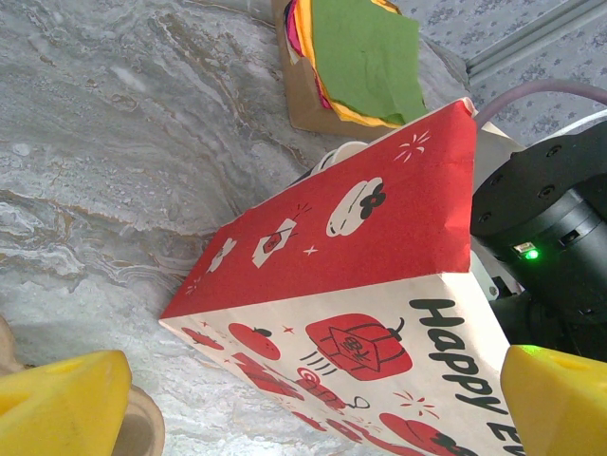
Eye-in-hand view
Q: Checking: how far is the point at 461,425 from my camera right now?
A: around 17.7 cm
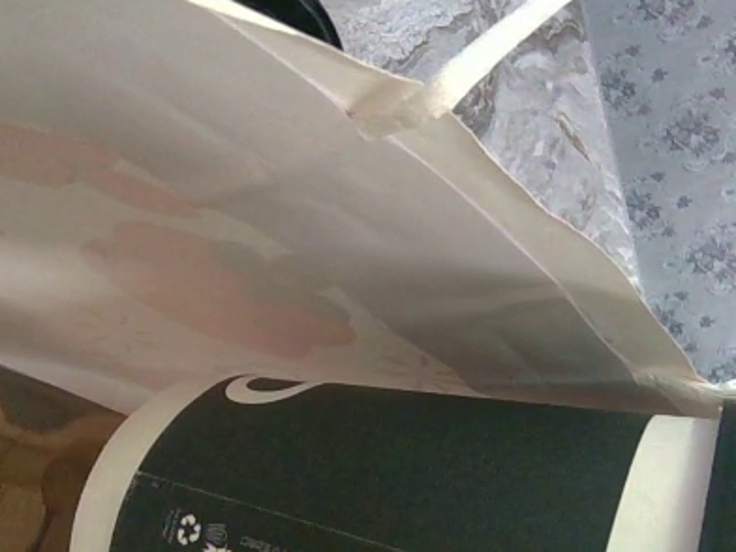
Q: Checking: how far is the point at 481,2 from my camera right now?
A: around 52.5 cm
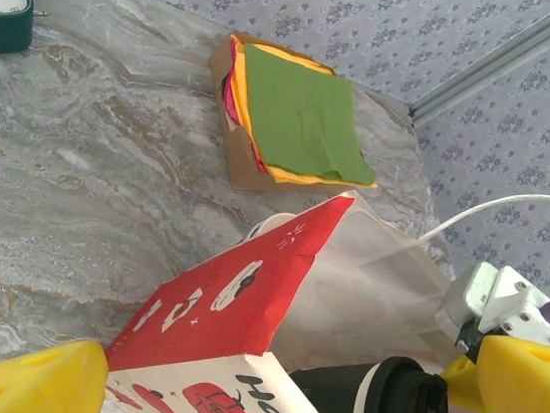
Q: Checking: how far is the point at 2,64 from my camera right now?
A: around 39.6 cm
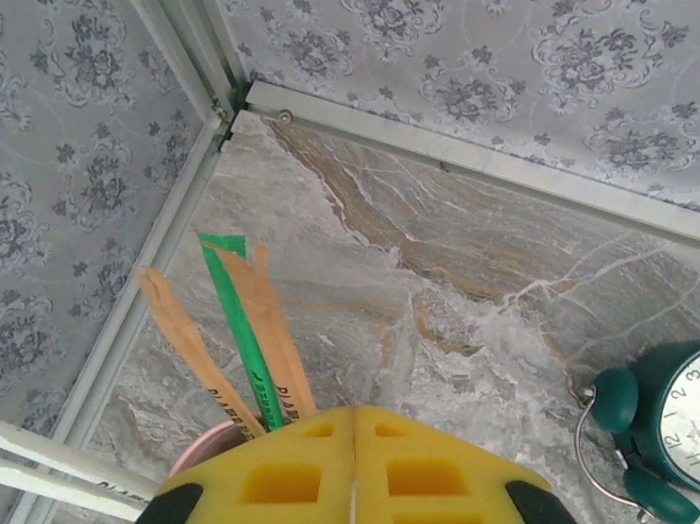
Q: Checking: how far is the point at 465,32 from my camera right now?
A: around 27.1 cm
